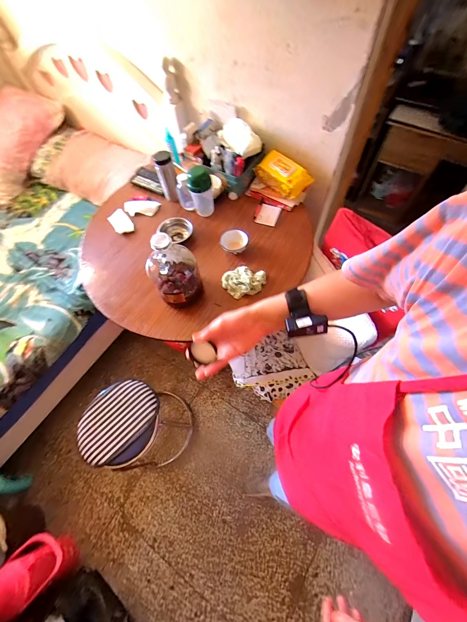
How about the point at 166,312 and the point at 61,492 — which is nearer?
the point at 166,312

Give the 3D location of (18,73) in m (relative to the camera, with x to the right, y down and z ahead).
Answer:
(-1.159, -1.281, 1.425)

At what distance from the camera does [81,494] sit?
1.30 m

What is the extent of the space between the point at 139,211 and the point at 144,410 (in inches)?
31.24

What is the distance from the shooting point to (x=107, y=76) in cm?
120.0

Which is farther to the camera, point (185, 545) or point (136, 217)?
point (185, 545)

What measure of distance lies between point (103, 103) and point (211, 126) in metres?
0.67

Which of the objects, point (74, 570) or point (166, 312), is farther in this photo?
point (74, 570)

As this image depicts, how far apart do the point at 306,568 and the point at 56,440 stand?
1333 mm

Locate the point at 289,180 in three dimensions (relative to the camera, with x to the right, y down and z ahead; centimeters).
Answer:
(21.3, -50.0, 101.5)

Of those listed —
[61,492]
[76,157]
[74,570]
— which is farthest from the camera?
[76,157]

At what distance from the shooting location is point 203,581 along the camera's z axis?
113.3cm

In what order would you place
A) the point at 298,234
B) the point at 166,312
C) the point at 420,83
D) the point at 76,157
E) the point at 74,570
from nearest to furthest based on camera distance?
the point at 166,312
the point at 298,234
the point at 74,570
the point at 76,157
the point at 420,83

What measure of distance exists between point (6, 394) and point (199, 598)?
3.864ft

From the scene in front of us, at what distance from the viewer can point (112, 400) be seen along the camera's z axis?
105.3 centimetres

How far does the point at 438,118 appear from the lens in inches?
67.01

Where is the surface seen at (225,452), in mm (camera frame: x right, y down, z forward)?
(-43, 726, 1359)

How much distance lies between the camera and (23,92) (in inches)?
58.61

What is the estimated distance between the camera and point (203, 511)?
125.4 cm

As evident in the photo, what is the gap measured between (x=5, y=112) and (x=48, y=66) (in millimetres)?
348

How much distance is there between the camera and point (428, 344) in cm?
22.6

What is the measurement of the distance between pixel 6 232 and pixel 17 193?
32.1 centimetres

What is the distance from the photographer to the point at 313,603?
3.555 ft
